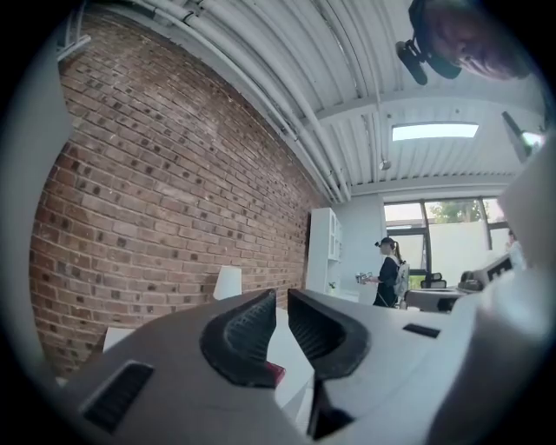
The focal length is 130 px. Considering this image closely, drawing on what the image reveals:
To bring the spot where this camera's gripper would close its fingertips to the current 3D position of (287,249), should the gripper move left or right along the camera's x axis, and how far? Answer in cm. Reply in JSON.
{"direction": "right", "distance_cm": 6.4}

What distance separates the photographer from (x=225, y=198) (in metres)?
0.797

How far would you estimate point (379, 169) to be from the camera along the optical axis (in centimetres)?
198.7

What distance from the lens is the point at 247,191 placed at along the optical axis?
94.5 cm

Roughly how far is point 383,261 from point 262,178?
246.1 centimetres

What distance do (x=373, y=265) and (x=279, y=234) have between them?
6.605ft

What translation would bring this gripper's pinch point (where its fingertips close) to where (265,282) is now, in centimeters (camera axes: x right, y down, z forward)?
(-13.2, 44.6, 92.8)

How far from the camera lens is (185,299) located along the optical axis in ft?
1.771

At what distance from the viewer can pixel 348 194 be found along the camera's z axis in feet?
7.581

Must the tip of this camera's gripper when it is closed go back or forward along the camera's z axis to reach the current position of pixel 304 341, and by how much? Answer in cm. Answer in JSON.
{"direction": "back", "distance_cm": 3.4}

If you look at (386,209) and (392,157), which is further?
(386,209)

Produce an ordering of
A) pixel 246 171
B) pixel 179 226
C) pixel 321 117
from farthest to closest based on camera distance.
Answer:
pixel 321 117 → pixel 246 171 → pixel 179 226

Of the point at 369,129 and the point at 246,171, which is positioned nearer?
the point at 246,171

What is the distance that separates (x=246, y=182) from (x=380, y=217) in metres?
2.556

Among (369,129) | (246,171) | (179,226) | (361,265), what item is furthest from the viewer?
(361,265)

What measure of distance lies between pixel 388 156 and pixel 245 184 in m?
2.326

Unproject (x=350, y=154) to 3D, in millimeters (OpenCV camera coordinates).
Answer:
(1147, -1119, 1834)

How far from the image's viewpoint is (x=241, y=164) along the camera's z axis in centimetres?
91.3

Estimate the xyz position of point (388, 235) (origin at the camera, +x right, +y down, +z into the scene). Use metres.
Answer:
(2.228, 0.253, 2.219)

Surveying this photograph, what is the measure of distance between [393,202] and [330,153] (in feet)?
6.668

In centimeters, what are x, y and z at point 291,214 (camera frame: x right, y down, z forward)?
(12.6, -9.5, 143.4)

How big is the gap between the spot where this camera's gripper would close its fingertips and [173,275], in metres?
0.704

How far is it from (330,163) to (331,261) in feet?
5.081

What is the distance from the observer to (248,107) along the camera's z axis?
0.973 m

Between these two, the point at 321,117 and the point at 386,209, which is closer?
the point at 321,117

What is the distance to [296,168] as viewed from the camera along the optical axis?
1623 mm

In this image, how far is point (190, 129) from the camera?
58.9 cm
